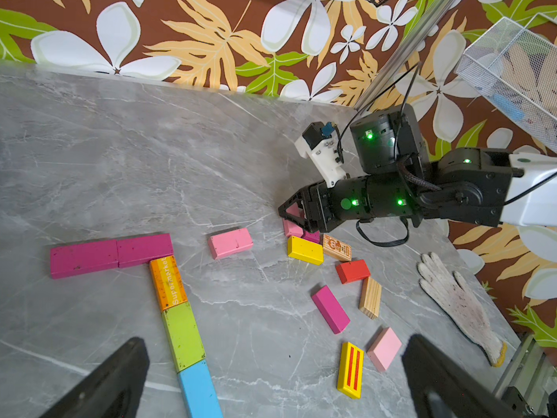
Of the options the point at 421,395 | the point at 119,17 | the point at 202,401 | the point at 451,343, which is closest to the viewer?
the point at 421,395

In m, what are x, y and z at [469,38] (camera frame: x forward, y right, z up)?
(0.661, 0.480, 0.402)

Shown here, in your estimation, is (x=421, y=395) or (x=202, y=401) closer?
(x=421, y=395)

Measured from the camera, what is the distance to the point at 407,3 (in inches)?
25.84

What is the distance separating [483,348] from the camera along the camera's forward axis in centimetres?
52.6

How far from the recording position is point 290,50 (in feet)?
2.024

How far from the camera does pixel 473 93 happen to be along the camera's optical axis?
0.670 m

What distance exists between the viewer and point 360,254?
0.514 m

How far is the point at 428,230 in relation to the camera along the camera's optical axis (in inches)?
26.62

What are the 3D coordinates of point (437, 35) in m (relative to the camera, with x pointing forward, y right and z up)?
(0.717, 0.433, 0.445)

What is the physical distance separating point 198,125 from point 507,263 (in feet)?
2.562

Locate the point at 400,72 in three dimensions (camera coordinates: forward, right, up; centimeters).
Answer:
(80.3, 37.1, 39.2)

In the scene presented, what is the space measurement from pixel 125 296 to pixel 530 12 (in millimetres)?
911

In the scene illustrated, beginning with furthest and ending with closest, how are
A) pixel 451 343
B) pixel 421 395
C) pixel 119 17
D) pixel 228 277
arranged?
pixel 451 343 > pixel 119 17 > pixel 228 277 > pixel 421 395

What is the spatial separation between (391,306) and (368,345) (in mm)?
97

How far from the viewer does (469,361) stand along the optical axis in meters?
0.499

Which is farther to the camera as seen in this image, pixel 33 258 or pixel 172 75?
pixel 172 75

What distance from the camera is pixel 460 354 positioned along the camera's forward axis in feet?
1.630

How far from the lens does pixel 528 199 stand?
0.826 ft

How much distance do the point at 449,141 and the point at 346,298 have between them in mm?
552

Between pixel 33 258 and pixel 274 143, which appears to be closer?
pixel 33 258

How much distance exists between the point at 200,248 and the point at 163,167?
139 mm

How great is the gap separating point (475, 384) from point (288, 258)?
0.360 m
